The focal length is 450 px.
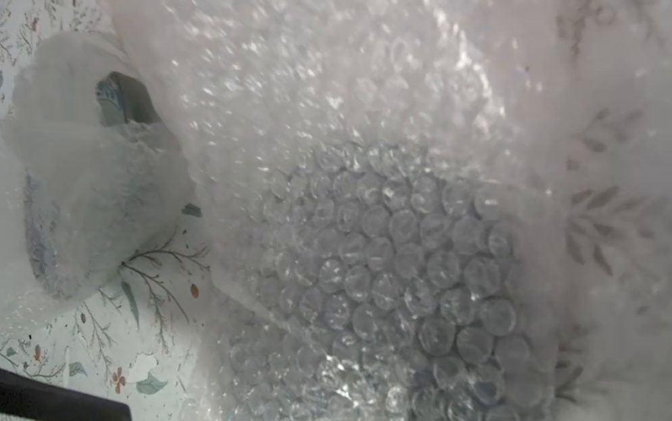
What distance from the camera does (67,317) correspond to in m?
0.337

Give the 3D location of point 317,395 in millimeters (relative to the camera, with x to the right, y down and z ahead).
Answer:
(-6, 59, 151)

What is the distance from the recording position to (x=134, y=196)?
9.10 inches

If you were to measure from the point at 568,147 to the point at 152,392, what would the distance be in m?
0.244

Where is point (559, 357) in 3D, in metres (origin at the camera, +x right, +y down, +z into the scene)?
(0.067, 0.041, 0.131)

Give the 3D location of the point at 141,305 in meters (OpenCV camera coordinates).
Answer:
(-0.118, 0.054, 0.276)

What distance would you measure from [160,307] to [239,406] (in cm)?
11.0

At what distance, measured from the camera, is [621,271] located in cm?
12.4

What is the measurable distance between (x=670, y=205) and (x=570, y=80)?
4.4 cm

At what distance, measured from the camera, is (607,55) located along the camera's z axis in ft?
0.439

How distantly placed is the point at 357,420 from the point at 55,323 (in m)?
0.303

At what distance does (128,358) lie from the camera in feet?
0.914

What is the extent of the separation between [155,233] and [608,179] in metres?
0.236

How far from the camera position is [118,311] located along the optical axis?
292 millimetres

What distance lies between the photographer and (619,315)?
0.404 ft

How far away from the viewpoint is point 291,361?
15.7 centimetres

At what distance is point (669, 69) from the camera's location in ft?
0.405
